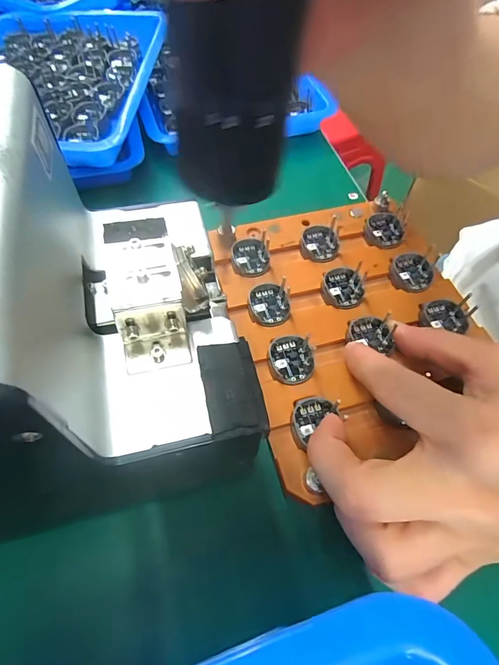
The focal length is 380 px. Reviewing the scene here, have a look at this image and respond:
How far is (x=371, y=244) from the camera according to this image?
0.901ft

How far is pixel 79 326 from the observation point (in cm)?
15.4

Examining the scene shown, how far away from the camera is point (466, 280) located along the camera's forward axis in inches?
15.29

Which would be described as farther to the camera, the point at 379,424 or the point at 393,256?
the point at 393,256

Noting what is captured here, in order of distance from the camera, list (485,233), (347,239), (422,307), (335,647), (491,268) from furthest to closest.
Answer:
(485,233) > (491,268) > (347,239) > (422,307) > (335,647)

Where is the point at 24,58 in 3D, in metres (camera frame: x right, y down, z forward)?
(-0.202, -0.246, 0.343)

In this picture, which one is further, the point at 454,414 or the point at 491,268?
the point at 491,268

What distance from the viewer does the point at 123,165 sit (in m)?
0.290

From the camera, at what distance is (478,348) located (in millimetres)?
195

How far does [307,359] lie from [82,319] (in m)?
0.121

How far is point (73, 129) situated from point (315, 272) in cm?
21.0

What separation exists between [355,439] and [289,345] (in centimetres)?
6.2

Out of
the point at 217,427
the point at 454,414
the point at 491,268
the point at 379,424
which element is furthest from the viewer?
the point at 491,268

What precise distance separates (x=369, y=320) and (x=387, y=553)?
0.129 metres

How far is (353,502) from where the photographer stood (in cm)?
15.0

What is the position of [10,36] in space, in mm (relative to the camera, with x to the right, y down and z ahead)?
(-226, -280, 360)

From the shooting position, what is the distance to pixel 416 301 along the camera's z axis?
250mm

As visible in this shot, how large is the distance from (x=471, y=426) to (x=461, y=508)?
32 mm

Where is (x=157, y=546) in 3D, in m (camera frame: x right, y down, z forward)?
(-0.047, 0.110, 0.196)

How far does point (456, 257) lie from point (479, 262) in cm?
5.8

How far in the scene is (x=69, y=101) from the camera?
0.997 ft

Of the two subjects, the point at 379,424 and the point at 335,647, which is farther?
the point at 379,424

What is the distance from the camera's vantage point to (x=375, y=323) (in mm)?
235
